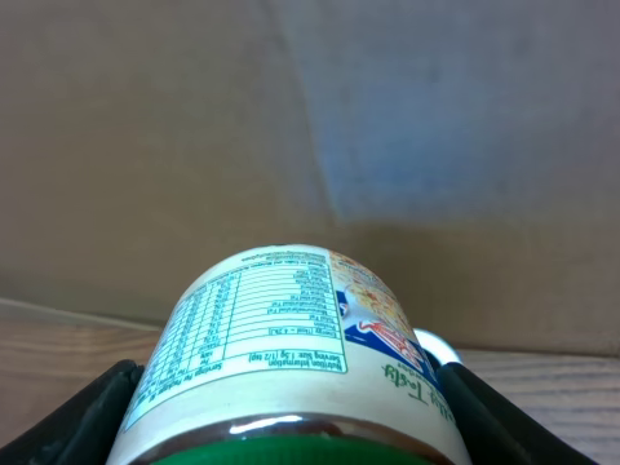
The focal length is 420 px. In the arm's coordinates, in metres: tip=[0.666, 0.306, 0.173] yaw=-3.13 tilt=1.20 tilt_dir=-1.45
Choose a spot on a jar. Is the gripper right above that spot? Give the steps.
Jar: at (292, 324)
Going straight down, the gripper lands at: (299, 384)
Gap right in the image ≈ 0.005 m
Gap up in the image ≈ 0.001 m
Image right, in the arm's axes = (cos(yaw), sin(yaw)) = (cos(-3.13), sin(-3.13)) = (-1.000, -0.012)
Image up, in the arm's axes = (-sin(yaw), cos(yaw)) = (0.012, -1.000)
Move = gap right × image right + gap up × image up = 0.005 × (-1.000, -0.012) + 0.001 × (0.012, -1.000) = (-0.005, -0.001) m
Goal = tip + move = (0.666, 0.306) + (-0.005, -0.001) = (0.661, 0.305) m
Length of the move = √((-0.005)² + (-0.001)²) = 0.005 m
Lined up (within 0.02 m)? 0.005 < 0.02, so yes
